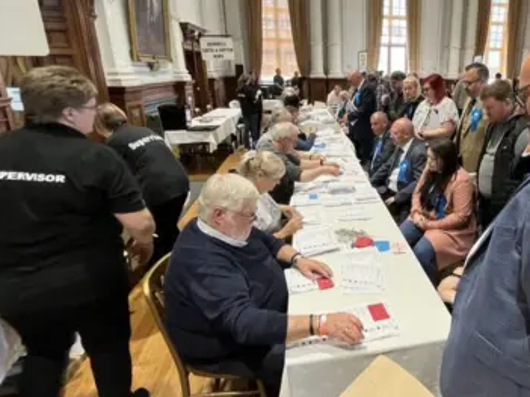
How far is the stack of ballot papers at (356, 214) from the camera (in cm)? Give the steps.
Edge pixels: (337, 214), (371, 211)
Actual size ≈ 19.8 cm
Size in pixels = √((371 − 337)² + (214 − 211)²) = 34 px
Focal length ≈ 390 px
Depth = focal length × actual size / size in pixels = 390 × 19.8 / 34 = 227.1 cm
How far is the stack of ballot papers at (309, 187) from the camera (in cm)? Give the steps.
Edge pixels: (294, 187), (327, 183)
Actual size ≈ 25.1 cm
Size in pixels = √((327 − 294)² + (187 − 183)²) = 33 px
Depth = focal length × actual size / size in pixels = 390 × 25.1 / 33 = 296.6 cm
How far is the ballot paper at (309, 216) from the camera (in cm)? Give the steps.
Edge pixels: (297, 210), (324, 210)
Actual size ≈ 16.2 cm
Size in pixels = 324 − 297 = 27 px
Depth = focal length × actual size / size in pixels = 390 × 16.2 / 27 = 234.0 cm
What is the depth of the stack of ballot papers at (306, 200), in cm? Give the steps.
Edge pixels: (290, 201), (320, 198)
Actual size ≈ 20.4 cm
Size in pixels = √((320 − 290)² + (201 − 198)²) = 30 px
Depth = focal length × actual size / size in pixels = 390 × 20.4 / 30 = 265.2 cm
